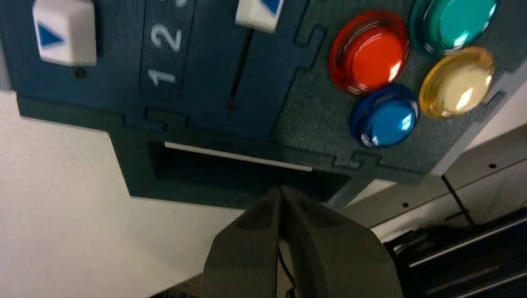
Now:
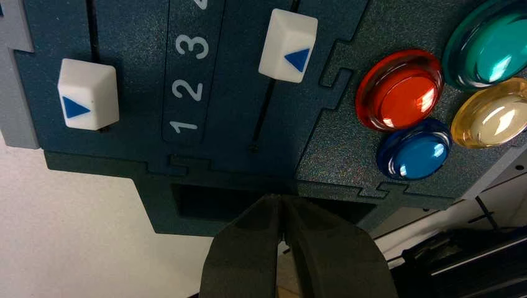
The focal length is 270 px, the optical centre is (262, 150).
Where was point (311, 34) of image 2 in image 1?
out of view
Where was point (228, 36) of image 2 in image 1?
out of view
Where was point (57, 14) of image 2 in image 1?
out of view
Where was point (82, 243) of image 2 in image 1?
[56, 219]
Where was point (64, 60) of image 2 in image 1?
out of view
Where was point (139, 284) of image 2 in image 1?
[114, 269]
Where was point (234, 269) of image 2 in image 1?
on the gripper
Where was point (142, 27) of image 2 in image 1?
out of view
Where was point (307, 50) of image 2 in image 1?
out of view
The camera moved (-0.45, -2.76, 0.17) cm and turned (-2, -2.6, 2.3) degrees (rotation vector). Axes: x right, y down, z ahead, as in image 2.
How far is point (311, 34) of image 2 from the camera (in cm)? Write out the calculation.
Match in image 1: out of view, so can't triangulate
Depth ~ 6.8 cm
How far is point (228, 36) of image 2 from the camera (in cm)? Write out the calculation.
Match in image 1: out of view, so can't triangulate
Depth ~ 7.4 cm
